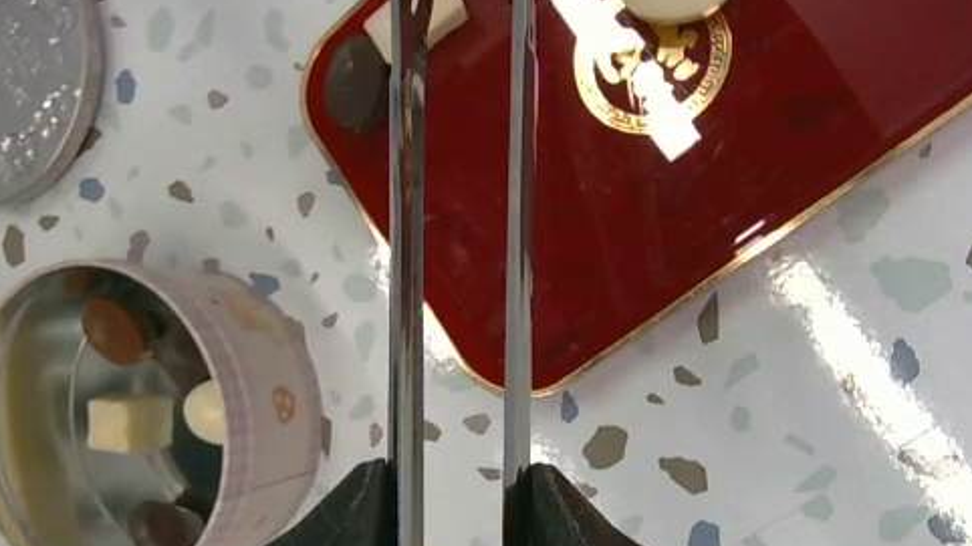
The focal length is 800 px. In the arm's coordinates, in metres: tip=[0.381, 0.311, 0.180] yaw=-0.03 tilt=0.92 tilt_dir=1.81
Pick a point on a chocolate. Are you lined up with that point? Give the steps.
Chocolate: pixel (357, 73)
Going straight down, the gripper lands at: (604, 431)
Gap right in the image ≈ -0.090 m
Gap up in the image ≈ 0.138 m
Image right, in the arm's axes = (cos(yaw), sin(yaw)) = (cos(-0.03), sin(-0.03)) = (1.000, -0.030)
Image up, in the arm's axes = (-sin(yaw), cos(yaw)) = (0.030, 1.000)
Move = gap right · image right + gap up · image up = -0.090 · (1.000, -0.030) + 0.138 · (0.030, 1.000) = (-0.086, 0.141) m
New position = tip + move = (0.381, 0.311) + (-0.086, 0.141) = (0.295, 0.452) m
Length of the move = √((-0.086)² + 0.141²) = 0.165 m
Lined up (within 0.02 m)? 0.165 ≥ 0.02, so no
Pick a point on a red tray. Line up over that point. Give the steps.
Red tray: pixel (882, 7)
Going straight down, the gripper lands at: (604, 431)
Gap right in the image ≈ 0.095 m
Gap up in the image ≈ 0.144 m
Image right, in the arm's axes = (cos(yaw), sin(yaw)) = (cos(-0.03), sin(-0.03)) = (1.000, -0.030)
Image up, in the arm's axes = (-sin(yaw), cos(yaw)) = (0.030, 1.000)
Move = gap right · image right + gap up · image up = 0.095 · (1.000, -0.030) + 0.144 · (0.030, 1.000) = (0.099, 0.141) m
New position = tip + move = (0.381, 0.311) + (0.099, 0.141) = (0.480, 0.452) m
Length of the move = √(0.099² + 0.141²) = 0.172 m
Lined up before the move (within 0.02 m)? 0.172 ≥ 0.02, so no
